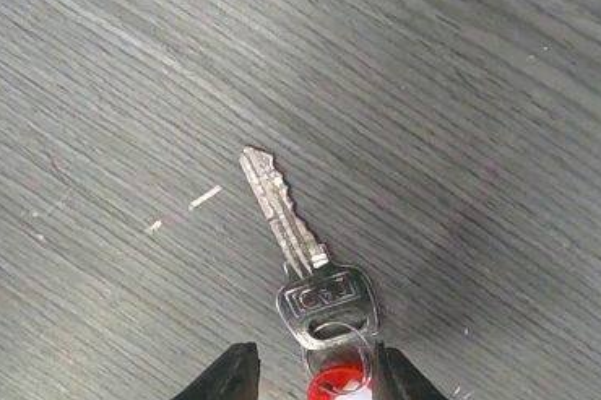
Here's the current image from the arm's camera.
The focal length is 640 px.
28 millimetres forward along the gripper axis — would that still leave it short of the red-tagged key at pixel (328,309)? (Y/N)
N.
